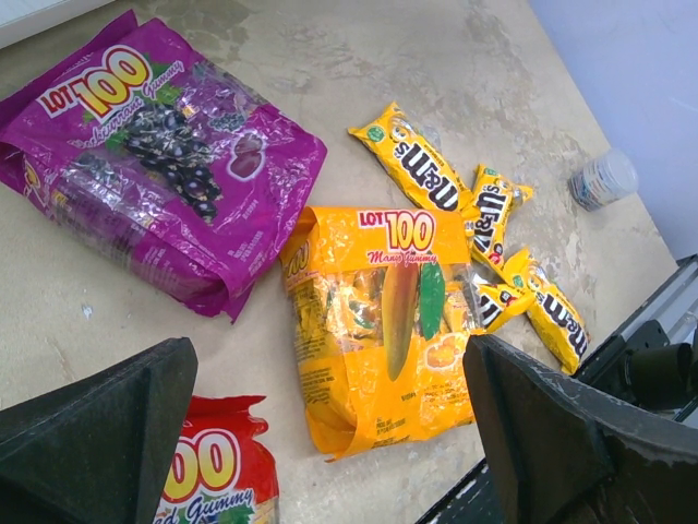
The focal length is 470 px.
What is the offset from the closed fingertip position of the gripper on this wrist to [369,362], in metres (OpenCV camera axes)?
(0.018, 0.036, 0.140)

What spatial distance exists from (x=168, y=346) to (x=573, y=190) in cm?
56.8

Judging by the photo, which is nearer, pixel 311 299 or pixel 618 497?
pixel 618 497

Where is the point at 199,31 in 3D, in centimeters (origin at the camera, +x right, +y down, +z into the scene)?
(-12.2, -18.7, 38.2)

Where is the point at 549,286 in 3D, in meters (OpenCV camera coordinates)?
(0.198, 0.024, 0.460)

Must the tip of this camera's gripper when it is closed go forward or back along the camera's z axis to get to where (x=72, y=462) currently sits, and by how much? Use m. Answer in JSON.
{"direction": "back", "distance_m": 0.064}

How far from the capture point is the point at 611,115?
689 millimetres

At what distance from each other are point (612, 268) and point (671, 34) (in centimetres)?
32.8

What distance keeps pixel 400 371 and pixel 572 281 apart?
12.07 inches

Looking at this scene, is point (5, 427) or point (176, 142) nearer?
point (5, 427)

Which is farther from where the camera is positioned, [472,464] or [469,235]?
[469,235]

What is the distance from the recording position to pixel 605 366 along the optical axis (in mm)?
485

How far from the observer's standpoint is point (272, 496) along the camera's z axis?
23.3cm

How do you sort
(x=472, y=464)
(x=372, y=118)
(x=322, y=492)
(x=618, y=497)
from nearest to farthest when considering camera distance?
(x=618, y=497) → (x=322, y=492) → (x=472, y=464) → (x=372, y=118)

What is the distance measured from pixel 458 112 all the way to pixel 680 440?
495 millimetres

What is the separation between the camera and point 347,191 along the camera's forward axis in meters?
0.401

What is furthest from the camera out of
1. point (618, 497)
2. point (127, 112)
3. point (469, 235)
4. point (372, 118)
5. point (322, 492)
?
point (372, 118)

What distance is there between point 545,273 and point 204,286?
37.2 centimetres

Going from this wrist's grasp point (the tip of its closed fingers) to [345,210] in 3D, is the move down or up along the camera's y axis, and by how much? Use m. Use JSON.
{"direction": "up", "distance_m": 0.060}

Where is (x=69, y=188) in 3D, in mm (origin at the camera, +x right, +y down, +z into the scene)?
(-145, -38, 243)

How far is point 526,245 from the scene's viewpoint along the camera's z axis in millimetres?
498

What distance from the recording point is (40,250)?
0.897 feet

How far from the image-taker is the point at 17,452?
0.232 feet

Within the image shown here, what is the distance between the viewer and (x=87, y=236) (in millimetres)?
260

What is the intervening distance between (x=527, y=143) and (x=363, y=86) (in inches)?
9.10

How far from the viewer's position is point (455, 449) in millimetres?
368

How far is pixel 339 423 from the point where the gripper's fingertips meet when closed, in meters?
0.155
